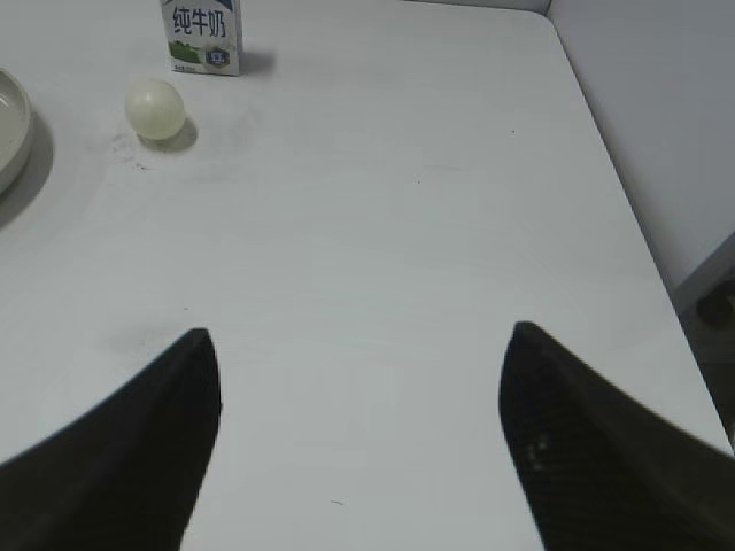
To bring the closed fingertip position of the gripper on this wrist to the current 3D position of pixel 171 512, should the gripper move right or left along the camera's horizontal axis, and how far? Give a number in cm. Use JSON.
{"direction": "left", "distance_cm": 3.2}

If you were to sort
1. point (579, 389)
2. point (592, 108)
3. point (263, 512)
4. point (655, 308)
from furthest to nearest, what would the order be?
1. point (592, 108)
2. point (655, 308)
3. point (263, 512)
4. point (579, 389)

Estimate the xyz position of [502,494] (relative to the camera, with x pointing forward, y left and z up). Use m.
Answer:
(0.331, -0.077, -0.140)

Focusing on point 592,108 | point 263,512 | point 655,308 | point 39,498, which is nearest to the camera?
point 39,498

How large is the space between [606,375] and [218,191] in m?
0.33

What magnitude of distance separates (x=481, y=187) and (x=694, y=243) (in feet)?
0.55

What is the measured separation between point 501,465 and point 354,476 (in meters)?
0.09

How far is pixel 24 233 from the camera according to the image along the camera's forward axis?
43.3cm

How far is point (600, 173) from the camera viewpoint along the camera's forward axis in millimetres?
507

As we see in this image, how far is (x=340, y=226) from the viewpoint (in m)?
0.45

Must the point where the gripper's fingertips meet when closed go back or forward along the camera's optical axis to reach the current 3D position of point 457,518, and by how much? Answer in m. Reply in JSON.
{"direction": "forward", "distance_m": 0.201}

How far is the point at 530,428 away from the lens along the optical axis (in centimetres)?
10.5

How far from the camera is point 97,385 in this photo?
0.36 metres

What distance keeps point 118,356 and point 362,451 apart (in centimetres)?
17.2

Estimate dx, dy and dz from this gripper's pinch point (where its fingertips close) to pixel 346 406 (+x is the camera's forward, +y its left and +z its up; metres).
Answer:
(0.239, 0.014, -0.072)

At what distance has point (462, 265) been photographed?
435 mm

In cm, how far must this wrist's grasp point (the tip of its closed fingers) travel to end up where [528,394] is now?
3.5

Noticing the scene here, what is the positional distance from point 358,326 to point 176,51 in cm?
33.3

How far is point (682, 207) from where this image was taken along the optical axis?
0.45 m

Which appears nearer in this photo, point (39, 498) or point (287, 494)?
point (39, 498)

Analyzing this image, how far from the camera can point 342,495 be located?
1.074 feet

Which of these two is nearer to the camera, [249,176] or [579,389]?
[579,389]

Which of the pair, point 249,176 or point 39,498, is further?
point 249,176

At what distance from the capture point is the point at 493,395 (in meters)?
0.37

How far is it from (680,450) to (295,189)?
42.2 cm

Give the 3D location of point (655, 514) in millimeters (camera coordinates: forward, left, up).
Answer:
(64, -32, -29)

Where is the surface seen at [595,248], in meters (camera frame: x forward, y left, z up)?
(0.451, -0.180, 0.005)
